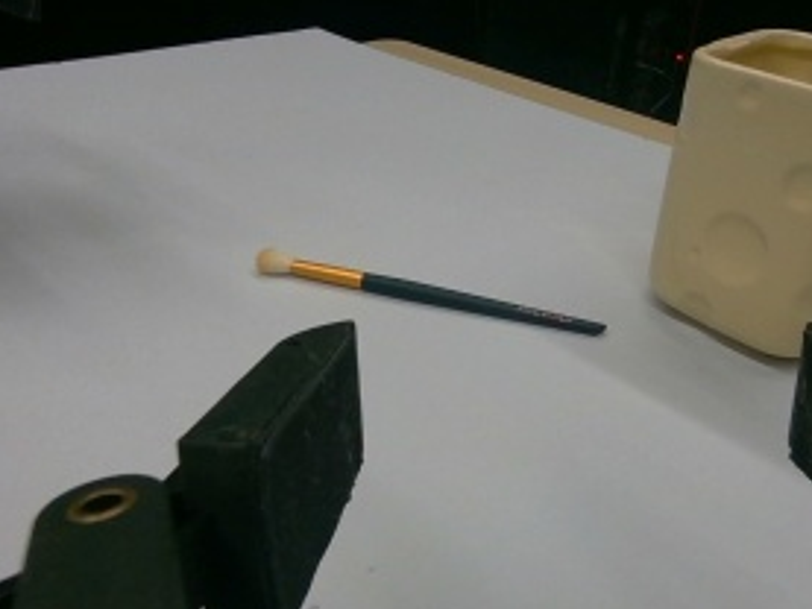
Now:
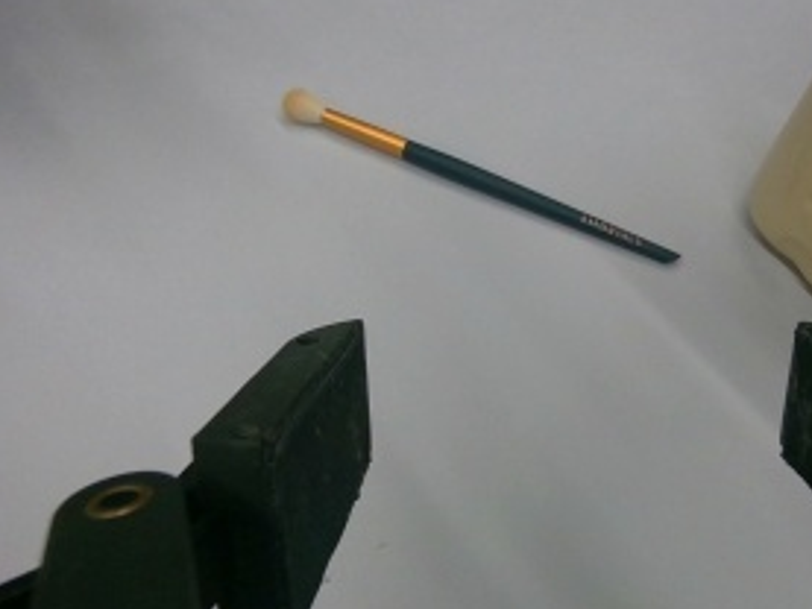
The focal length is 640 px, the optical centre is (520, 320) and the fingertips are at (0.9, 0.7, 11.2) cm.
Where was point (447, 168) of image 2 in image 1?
[399, 289]
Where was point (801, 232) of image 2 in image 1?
[694, 284]
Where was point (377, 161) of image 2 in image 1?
[339, 293]
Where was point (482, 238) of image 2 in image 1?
[436, 333]
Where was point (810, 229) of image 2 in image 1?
[700, 278]
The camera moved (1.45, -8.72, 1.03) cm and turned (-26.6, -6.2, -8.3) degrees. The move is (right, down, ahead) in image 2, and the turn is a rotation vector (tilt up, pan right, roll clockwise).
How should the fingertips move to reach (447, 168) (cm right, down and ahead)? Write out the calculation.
In image 1: (399, 289)
Lens distortion: small
Corrected for the turn = (399, 289) rotated by (26.6, 6.2, 8.3) degrees = (488, -52)
Shift in y = -52 - 168 = -220 px
Pixels from centre = -52 - 320 = -372 px
Depth = (focal length * move down - pixels from centre * move ahead) / shift = (640 * (-8.72) - (-372) * 1.03) / (-220) = (-5580.8 - (-383.16)) / (-220) = -5197.64 / (-220) = 23.6 cm
Right of the camera = (x - centre x) * depth / focal length = (447 - 520) * 23.6 / 640 = -2.7 cm
Down from the camera = (y - centre y) * depth / focal length = (168 - 320) * 23.6 / 640 = -5.6 cm
Offset = (right, down, depth) - fingertips = (-2.7, -5.6, 23.6) - (0.9, 0.7, 11.2) = (-3.6, -6.3, 12.4) cm
Between the fingers? no
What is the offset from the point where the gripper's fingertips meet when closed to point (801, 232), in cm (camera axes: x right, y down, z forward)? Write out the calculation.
In image 1: (694, 284)
Lens distortion: small
Corrected for the turn = (694, 284) rotated by (26.6, 6.2, 8.3) degrees = (831, -16)
Shift in y = -16 - 232 = -248 px
Pixels from centre = -16 - 320 = -336 px
Depth = (focal length * move down - pixels from centre * move ahead) / shift = (640 * (-8.72) - (-336) * 1.03) / (-248) = (-5580.8 - (-346.08)) / (-248) = -5234.72 / (-248) = 21.1 cm
Right of the camera = (x - centre x) * depth / focal length = (801 - 520) * 21.1 / 640 = 9.3 cm
Down from the camera = (y - centre y) * depth / focal length = (232 - 320) * 21.1 / 640 = -2.9 cm
Offset = (right, down, depth) - fingertips = (9.3, -2.9, 21.1) - (0.9, 0.7, 11.2) = (8.4, -3.6, 9.9) cm
Between the fingers? no
